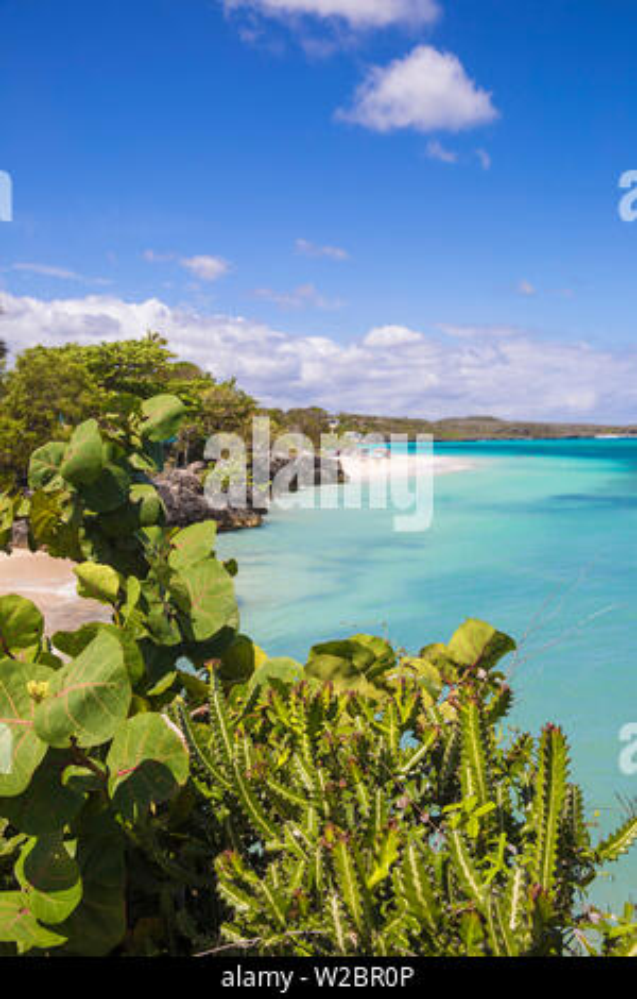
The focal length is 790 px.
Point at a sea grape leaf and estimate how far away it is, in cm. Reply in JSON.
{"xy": [98, 891], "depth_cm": 117.1}
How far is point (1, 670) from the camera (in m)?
1.14
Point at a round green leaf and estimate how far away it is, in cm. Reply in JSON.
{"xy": [85, 698], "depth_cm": 112.4}
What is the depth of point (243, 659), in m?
1.29
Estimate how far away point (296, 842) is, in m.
1.19
